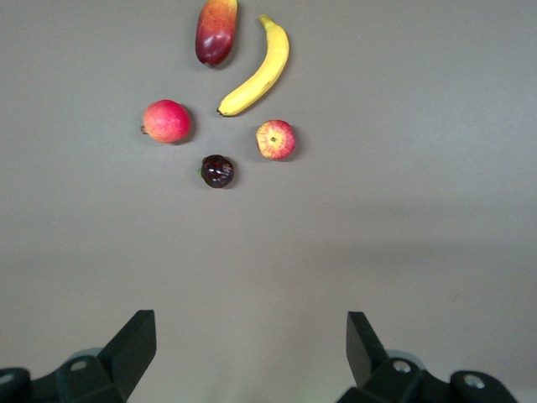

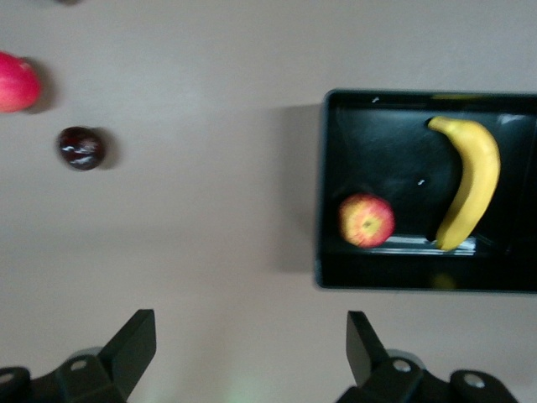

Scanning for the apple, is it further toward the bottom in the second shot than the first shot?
yes
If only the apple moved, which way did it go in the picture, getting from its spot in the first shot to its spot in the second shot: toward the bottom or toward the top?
toward the bottom
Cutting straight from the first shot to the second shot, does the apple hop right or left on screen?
right
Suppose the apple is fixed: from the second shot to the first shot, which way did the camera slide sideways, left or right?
right
